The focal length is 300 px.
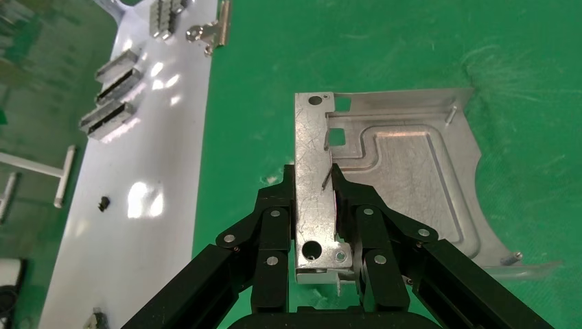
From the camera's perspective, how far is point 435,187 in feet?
0.580

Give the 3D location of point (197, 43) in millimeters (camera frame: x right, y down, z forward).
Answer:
(-179, -237, 563)

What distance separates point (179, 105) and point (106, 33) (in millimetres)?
2237

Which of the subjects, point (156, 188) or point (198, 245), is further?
point (156, 188)

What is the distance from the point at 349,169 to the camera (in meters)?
0.188

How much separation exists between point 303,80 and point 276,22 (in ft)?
0.318

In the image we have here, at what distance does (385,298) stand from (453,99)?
0.518ft

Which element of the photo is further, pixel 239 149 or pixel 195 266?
pixel 239 149

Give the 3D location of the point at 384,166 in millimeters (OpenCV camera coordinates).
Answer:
(58, -1, 186)

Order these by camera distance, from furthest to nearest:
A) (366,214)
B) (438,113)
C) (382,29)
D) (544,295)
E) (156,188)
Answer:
(156,188)
(382,29)
(438,113)
(544,295)
(366,214)

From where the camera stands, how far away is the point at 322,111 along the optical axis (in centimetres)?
16.9

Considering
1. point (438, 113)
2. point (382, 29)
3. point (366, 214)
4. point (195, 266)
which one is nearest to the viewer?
point (195, 266)

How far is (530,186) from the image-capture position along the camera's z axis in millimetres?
176

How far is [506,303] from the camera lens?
0.258 ft

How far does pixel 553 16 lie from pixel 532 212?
139mm

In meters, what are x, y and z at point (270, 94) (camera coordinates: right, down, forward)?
(-0.021, -0.074, 0.299)

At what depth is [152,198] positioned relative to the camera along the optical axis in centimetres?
48.8

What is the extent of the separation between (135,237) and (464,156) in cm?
48.8

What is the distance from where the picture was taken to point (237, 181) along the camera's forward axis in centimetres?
27.9

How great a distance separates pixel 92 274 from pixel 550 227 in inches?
24.72

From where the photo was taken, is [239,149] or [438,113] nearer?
[438,113]

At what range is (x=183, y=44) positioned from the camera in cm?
58.4

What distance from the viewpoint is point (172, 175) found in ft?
1.566
